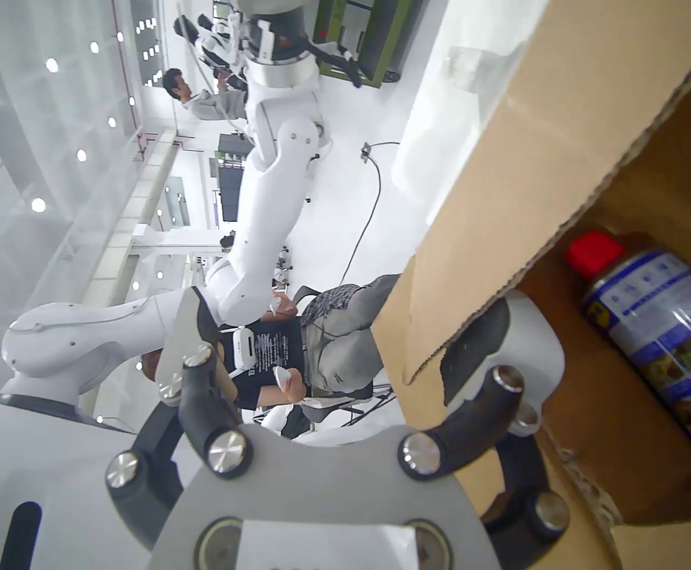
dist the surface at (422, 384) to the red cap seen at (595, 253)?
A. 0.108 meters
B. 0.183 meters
B
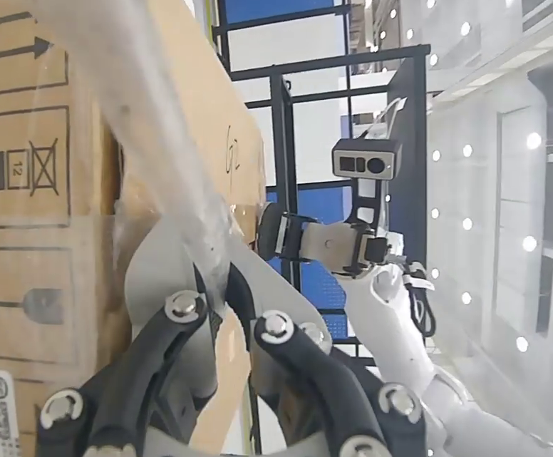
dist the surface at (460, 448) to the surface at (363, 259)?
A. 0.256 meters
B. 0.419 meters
B
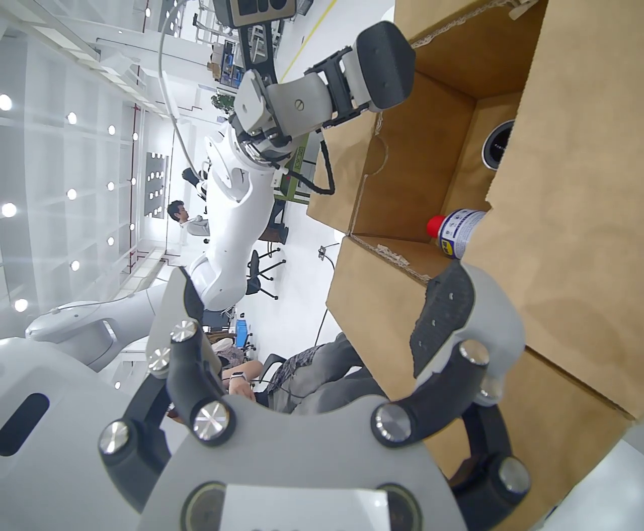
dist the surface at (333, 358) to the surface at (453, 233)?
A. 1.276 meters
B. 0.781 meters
B
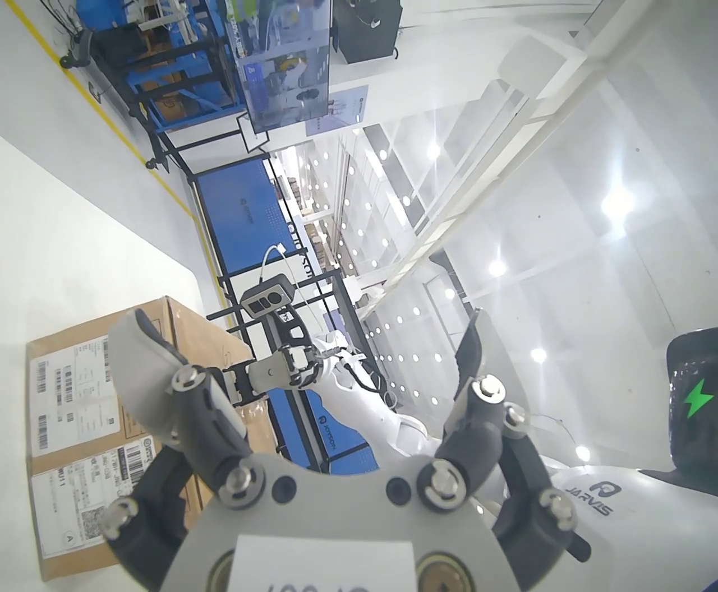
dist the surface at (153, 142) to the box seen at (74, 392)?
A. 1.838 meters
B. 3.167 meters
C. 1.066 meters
B
